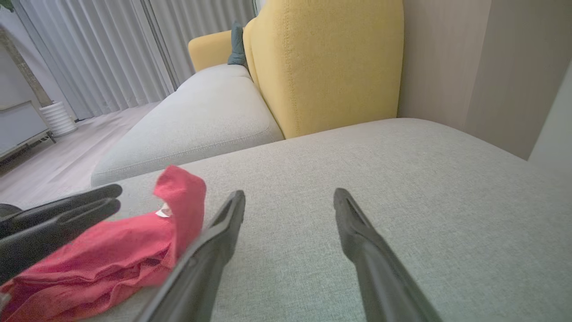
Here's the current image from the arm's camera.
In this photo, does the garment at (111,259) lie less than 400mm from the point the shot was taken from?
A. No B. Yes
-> B
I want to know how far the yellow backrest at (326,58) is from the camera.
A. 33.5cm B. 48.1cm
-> B
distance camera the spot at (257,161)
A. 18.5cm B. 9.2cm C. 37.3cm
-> C
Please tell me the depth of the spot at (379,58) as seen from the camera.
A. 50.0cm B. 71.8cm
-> A
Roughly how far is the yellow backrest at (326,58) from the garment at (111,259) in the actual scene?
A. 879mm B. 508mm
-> B
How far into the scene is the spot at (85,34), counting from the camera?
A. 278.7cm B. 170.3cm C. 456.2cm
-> A
